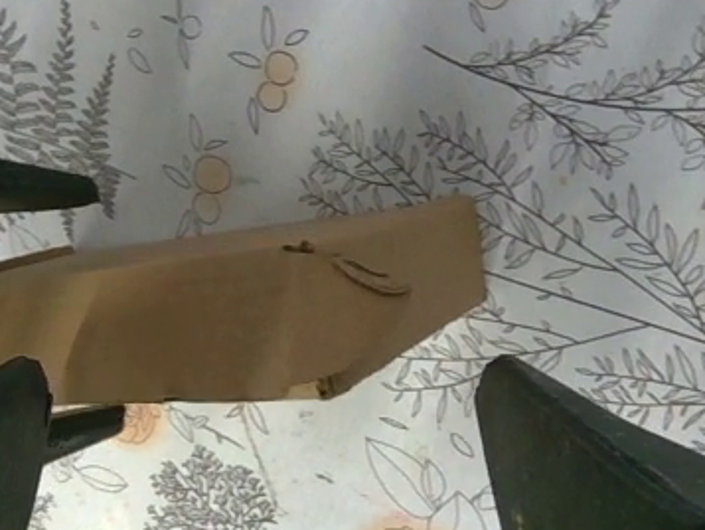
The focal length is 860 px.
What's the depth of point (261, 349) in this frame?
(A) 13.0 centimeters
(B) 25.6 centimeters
A
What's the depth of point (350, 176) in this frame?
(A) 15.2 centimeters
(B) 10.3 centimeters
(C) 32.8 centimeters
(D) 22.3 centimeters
D
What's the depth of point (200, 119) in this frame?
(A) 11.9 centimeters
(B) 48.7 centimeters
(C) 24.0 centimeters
C
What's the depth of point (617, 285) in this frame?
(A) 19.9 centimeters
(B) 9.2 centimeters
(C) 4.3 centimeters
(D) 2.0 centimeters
A
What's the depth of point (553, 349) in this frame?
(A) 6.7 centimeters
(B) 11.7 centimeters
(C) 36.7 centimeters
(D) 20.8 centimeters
D
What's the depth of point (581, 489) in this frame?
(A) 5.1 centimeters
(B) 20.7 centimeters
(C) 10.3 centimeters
C
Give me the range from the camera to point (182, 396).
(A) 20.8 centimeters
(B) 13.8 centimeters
B
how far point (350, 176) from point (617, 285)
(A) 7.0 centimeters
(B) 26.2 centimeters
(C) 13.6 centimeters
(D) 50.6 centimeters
A
